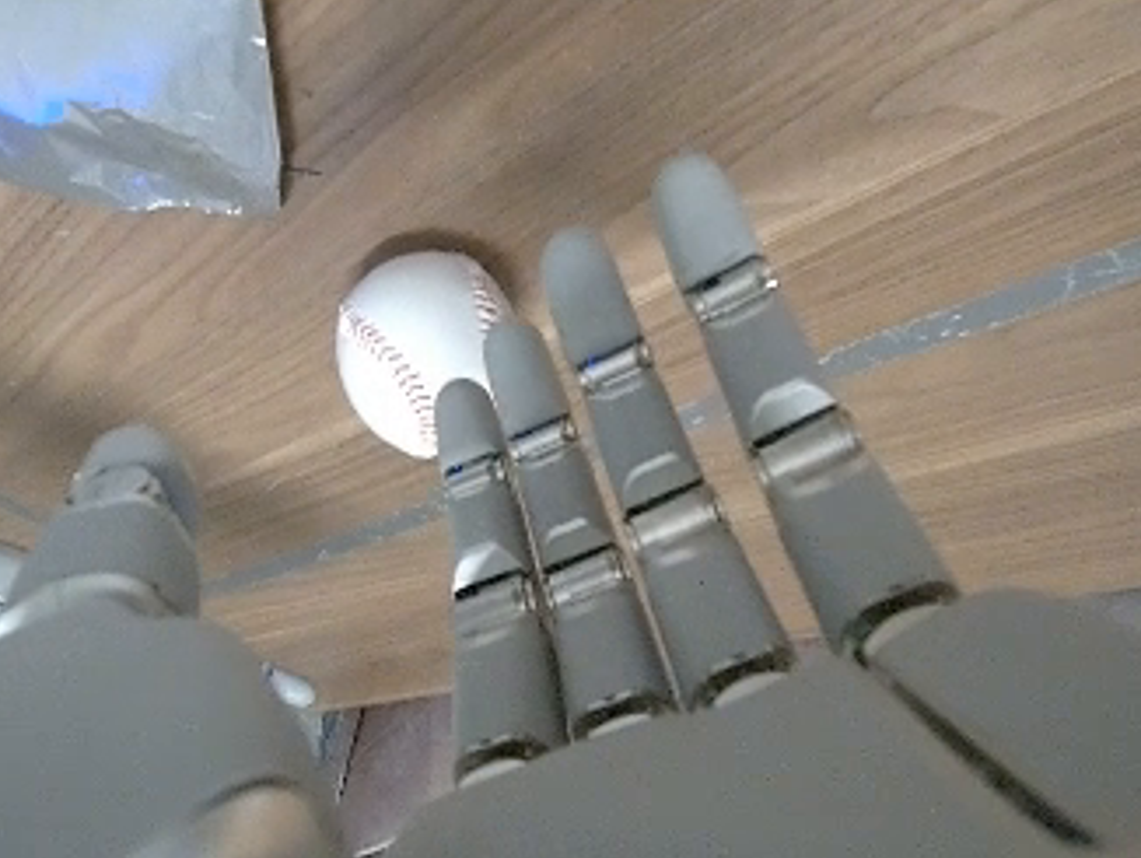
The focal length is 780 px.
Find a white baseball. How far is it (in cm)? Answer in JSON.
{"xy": [418, 313], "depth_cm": 27.2}
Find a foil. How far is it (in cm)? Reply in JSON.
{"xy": [5, 22], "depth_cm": 24.4}
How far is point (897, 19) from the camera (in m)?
0.224
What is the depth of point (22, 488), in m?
0.518
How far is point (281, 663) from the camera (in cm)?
74.6
